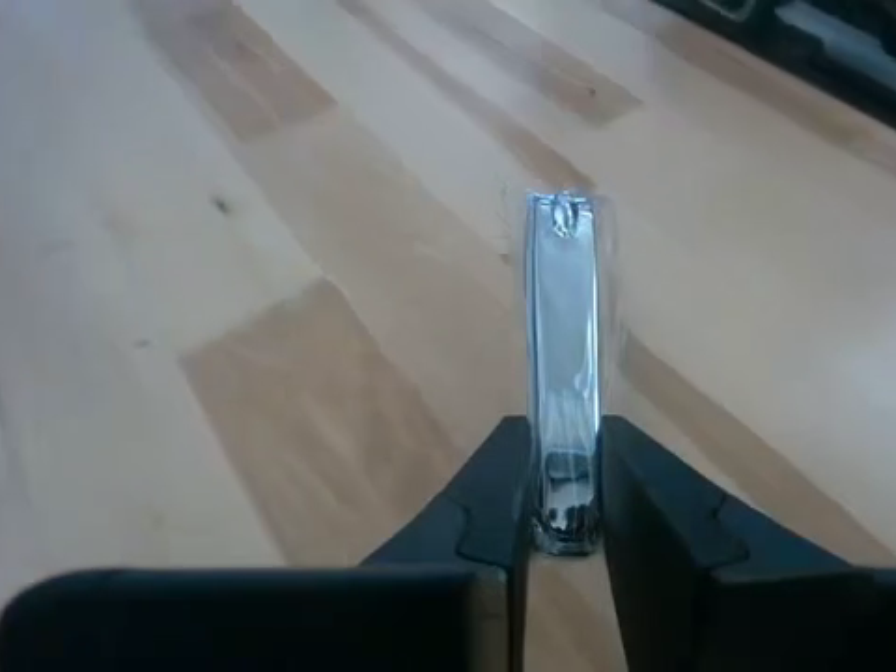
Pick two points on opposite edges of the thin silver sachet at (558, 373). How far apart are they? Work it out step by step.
Actual size ~ 1.3 cm
Edge pixels: (529, 373), (600, 373)
Size in pixels = 600 - 529 = 71 px
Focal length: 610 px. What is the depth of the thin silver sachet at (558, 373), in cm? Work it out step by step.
Distance = focal length * actual size / size in pixels = 610 * 1.3 / 71 = 11.2 cm
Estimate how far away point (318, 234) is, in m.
0.187
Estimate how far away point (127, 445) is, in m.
0.149
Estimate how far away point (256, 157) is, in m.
0.209
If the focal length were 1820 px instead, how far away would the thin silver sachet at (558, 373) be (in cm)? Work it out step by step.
Distance = focal length * actual size / size in pixels = 1820 * 1.3 / 71 = 33.3 cm
